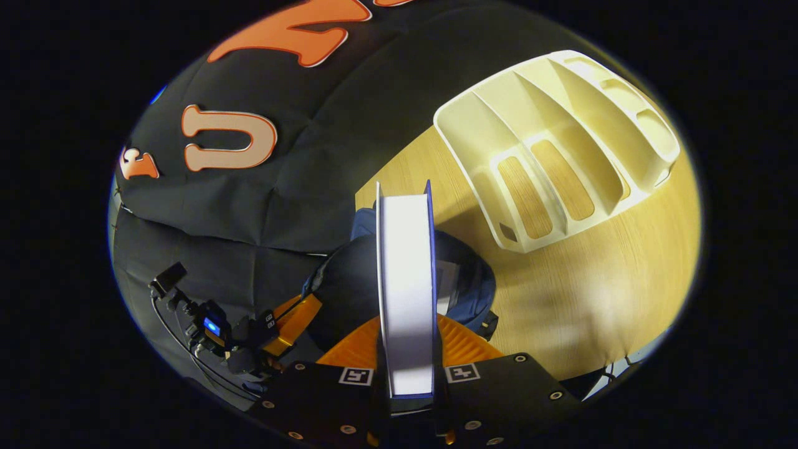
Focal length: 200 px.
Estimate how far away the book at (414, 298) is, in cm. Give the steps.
Physical size ≈ 3.8 cm
Endpoints: (378, 300), (437, 297)
Size in the image = √((437 − 378)² + (300 − 297)²) = 59 px
Depth = focal length × physical size ÷ size in the image = 200 × 3.8 ÷ 59 = 12.9 cm
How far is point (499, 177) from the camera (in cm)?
35.0
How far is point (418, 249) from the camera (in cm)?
12.7
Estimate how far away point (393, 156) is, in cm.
63.7
